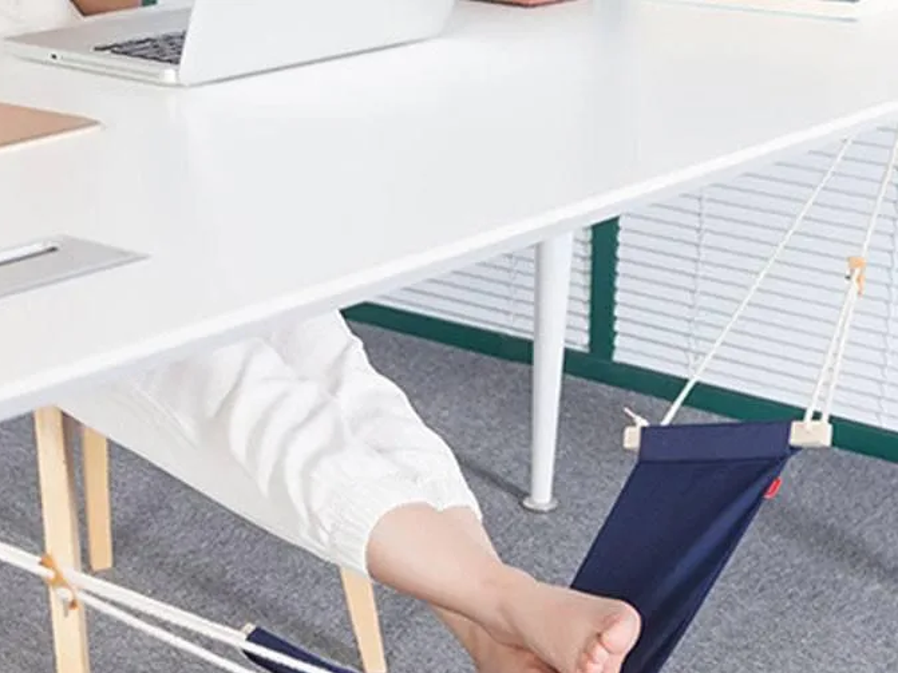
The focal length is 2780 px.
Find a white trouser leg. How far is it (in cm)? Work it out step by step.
Location: (285, 438)
Edge pixels: (64, 402), (470, 494)
Size in pixels = sqrt((470 - 64)**2 + (494 - 402)**2) = 416 px
Physical size ~ 43.4 cm
Distance = focal length * physical size / size in pixels = 2780 * 43.4 / 416 = 290.0 cm
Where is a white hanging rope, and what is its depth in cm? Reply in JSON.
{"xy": [200, 628], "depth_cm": 260.1}
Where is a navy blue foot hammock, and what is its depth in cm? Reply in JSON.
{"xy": [625, 559], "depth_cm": 292.8}
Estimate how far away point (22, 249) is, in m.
2.45
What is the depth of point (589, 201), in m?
2.59
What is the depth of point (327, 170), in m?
2.71
